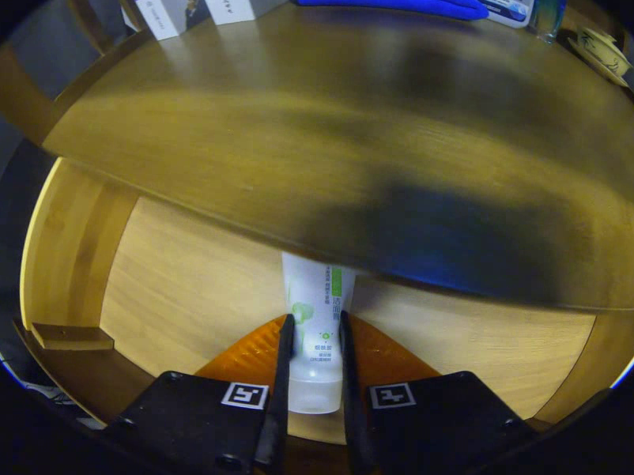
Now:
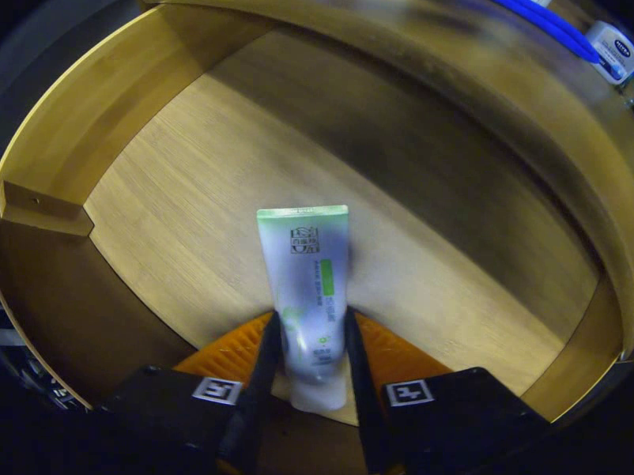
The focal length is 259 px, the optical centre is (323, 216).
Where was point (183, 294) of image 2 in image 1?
hidden
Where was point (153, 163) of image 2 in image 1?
[133, 286]
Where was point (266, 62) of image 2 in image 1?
hidden
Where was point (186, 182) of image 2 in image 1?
[162, 297]
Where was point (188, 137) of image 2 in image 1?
[149, 259]
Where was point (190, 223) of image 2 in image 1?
[178, 329]
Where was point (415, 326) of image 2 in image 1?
hidden
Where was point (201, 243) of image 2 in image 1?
[192, 342]
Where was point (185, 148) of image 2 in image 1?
[150, 268]
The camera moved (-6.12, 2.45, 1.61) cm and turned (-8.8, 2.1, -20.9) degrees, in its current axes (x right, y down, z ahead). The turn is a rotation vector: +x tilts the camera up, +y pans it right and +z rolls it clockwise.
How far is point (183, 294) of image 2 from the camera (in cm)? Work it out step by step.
In image 1: hidden, so can't triangulate
Depth by eye: about 14.9 cm
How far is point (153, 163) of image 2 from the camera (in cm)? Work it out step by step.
In image 1: (133, 286)
Lens distortion: too large to triangulate
Depth by eye: about 16.5 cm
